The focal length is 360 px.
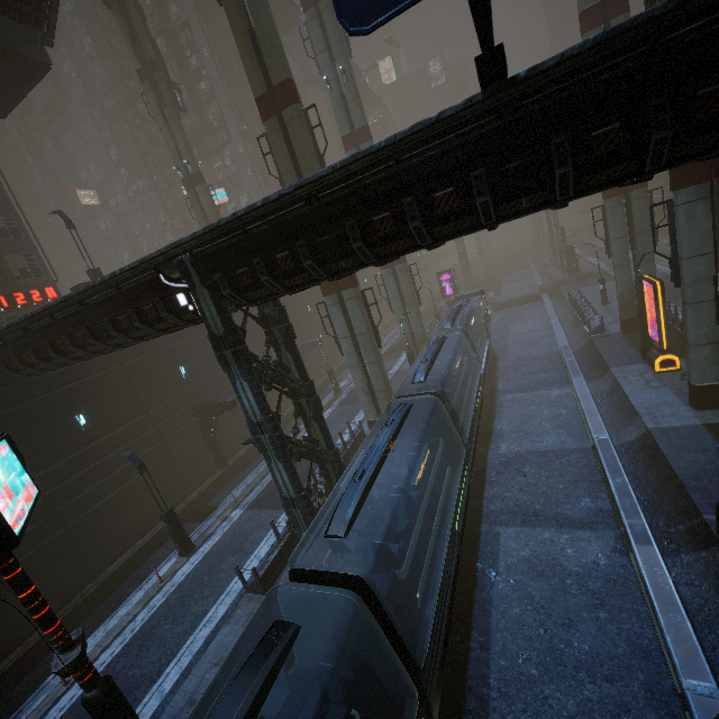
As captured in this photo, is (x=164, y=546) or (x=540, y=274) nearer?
(x=164, y=546)

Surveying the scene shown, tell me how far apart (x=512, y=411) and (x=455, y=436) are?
32.4 ft

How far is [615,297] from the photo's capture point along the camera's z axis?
33.2 meters

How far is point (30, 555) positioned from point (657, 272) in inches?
2048

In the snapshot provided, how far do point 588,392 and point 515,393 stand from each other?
4.73m

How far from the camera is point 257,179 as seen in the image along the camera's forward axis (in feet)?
168

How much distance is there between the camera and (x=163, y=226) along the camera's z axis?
60281 mm

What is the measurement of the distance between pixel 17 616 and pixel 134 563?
4274 millimetres

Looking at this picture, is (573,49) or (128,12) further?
(128,12)

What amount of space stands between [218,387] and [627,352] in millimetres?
27536

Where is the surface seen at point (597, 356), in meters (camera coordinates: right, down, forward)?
(15.79, -0.19, 23.89)

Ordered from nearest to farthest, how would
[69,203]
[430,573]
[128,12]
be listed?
1. [430,573]
2. [128,12]
3. [69,203]

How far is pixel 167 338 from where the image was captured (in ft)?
76.8

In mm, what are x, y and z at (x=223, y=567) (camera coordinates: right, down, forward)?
(-5900, 9008, 15539)

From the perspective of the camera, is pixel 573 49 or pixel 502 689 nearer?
pixel 573 49

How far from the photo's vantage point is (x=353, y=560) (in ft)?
30.8

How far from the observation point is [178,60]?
47906mm

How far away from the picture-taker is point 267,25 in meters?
16.3

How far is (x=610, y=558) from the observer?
11719mm

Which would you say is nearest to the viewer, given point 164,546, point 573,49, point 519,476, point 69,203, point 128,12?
point 573,49

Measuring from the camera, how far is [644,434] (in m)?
15.5

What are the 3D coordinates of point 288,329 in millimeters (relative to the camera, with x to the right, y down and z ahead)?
(-2600, -1085, 13102)

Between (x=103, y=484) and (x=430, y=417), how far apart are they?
678 inches
